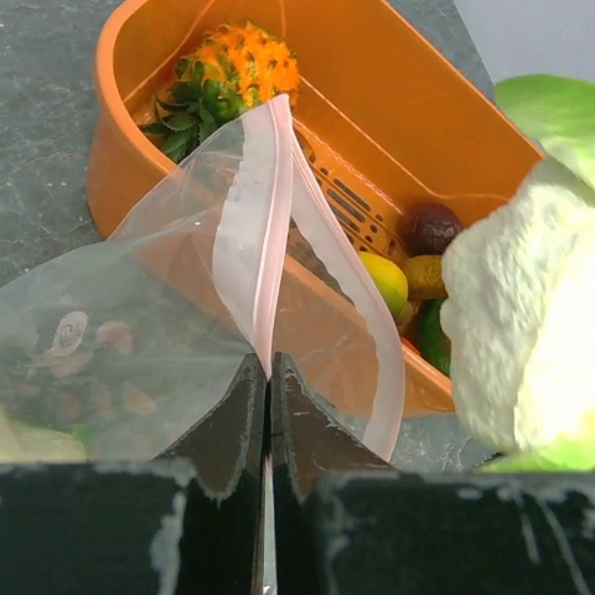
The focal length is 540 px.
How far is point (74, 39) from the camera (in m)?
0.479
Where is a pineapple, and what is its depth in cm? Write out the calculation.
Location: (236, 71)
Edges: (156, 114), (290, 50)
Apparent size = √((290 − 156)² + (114 − 50)²) = 148 px
Real size ≈ 12.0 cm
Distance from the camera = focal length × real size / apparent size = 540 × 12.0 / 148 = 43.8 cm
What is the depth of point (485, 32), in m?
0.843
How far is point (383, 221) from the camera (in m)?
0.567
